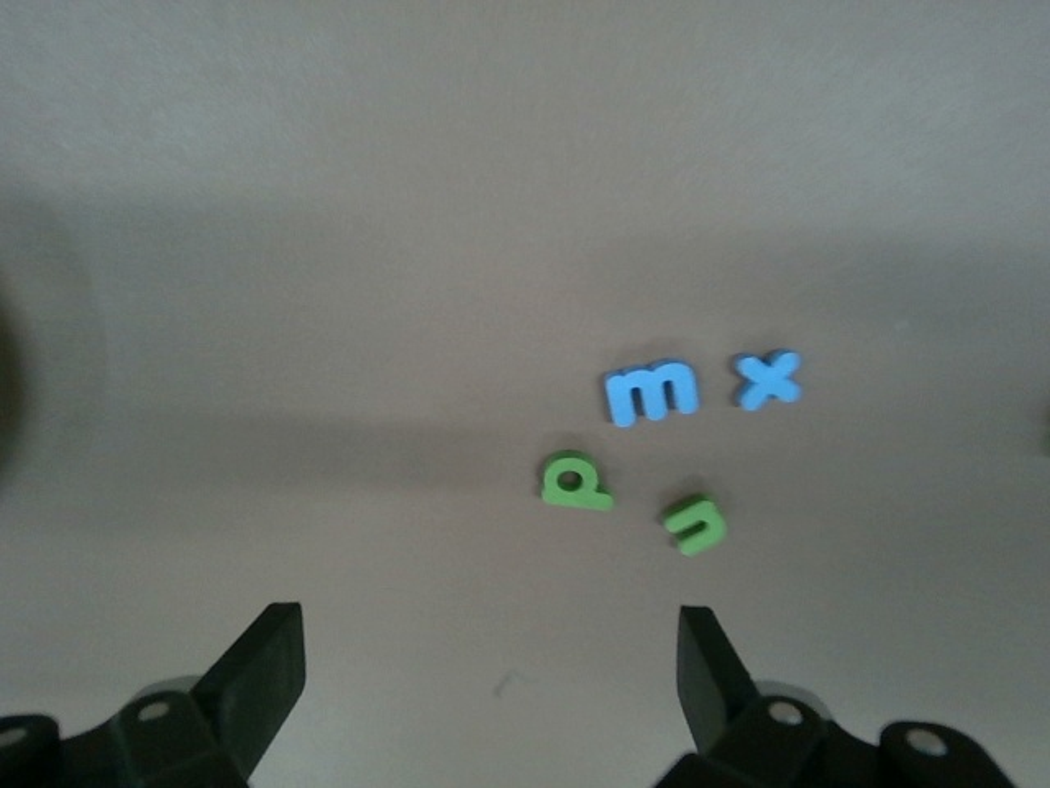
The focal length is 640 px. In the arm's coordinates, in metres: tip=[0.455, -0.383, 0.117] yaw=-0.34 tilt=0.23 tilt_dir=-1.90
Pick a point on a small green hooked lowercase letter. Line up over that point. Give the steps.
Small green hooked lowercase letter: pixel (570, 475)
Spot straight below the gripper: (505, 451)
Error right in the picture ~ 0.029 m
Error up in the picture ~ -0.012 m
Picture right, in the arm's axes = (cos(yaw), sin(yaw)) = (cos(-0.34), sin(-0.34)) = (0.943, -0.333)
Picture up, in the arm's axes = (-sin(yaw), cos(yaw)) = (0.333, 0.943)
Move = error right * picture right + error up * picture up = 0.029 * (0.943, -0.333) + (-0.012) * (0.333, 0.943) = (0.023, -0.021) m
Target = tip + move = (0.455, -0.383) + (0.023, -0.021) = (0.478, -0.404) m
Length of the move = sqrt(0.023**2 + (-0.021)**2) = 0.031 m
Lined up before moving (within 0.02 m)? 0.031 >= 0.02, so no
